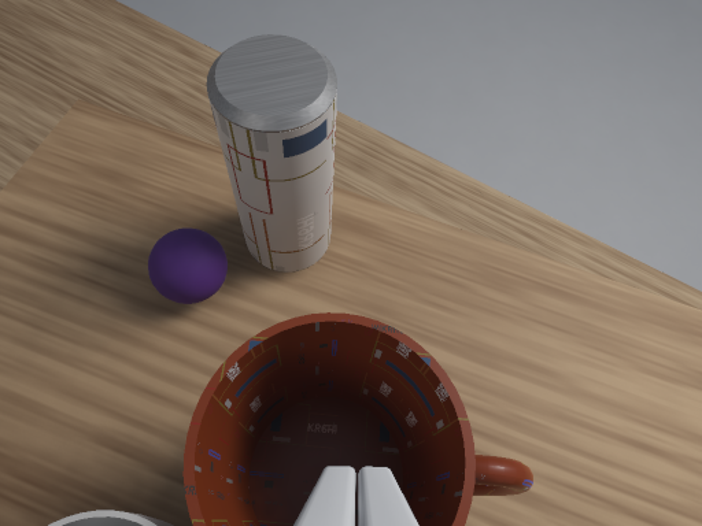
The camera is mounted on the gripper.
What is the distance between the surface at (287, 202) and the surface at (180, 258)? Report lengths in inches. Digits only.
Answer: 2.7
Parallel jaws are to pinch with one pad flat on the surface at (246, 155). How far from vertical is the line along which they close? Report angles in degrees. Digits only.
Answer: 90
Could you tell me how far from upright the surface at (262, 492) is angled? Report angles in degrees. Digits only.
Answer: 90
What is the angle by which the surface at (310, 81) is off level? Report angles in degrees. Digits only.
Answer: 0
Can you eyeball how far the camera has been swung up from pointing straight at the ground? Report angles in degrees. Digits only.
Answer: 27
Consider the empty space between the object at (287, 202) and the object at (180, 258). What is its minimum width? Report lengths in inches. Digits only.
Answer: 0.6
